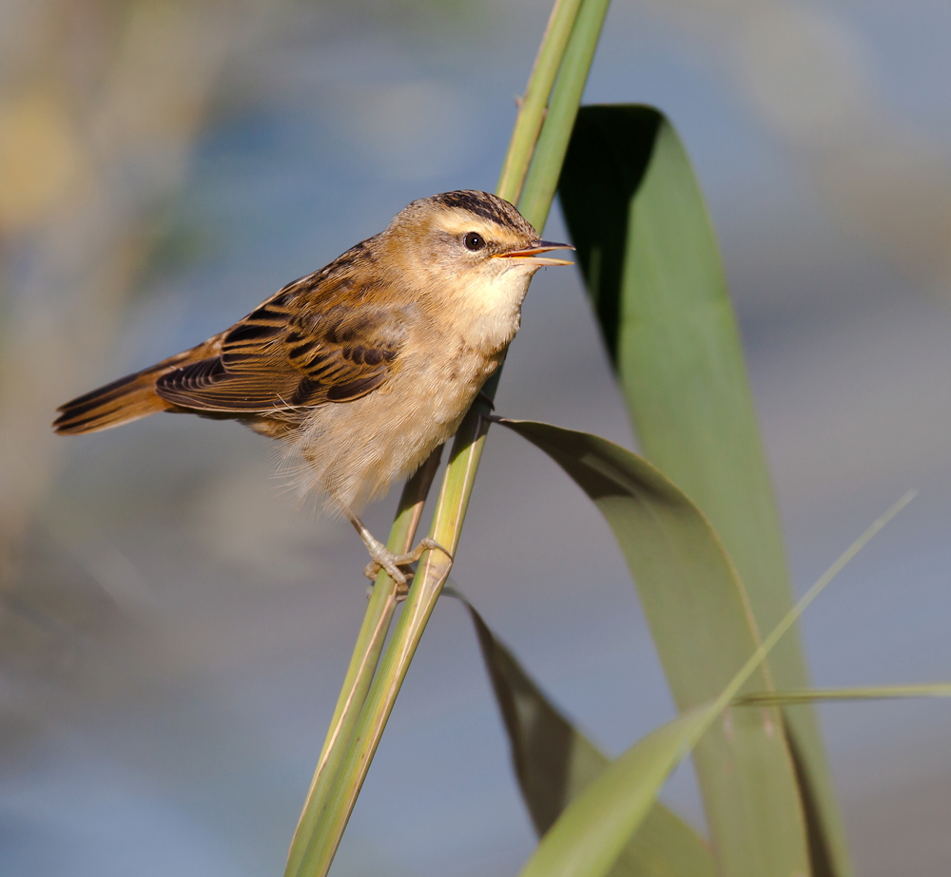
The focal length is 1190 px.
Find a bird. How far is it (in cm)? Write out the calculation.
Pixel: (358, 356)
Opposite edges: (61, 432), (571, 246)
Span in the image = sqrt((571 - 61)**2 + (432 - 246)**2) = 543 px
Physical span ~ 11.5 cm
Distance = focal length * physical span / span in the image = 1190 * 11.5 / 543 = 25.2 cm
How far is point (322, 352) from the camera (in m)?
0.258
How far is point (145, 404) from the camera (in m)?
0.271
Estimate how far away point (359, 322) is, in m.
0.253
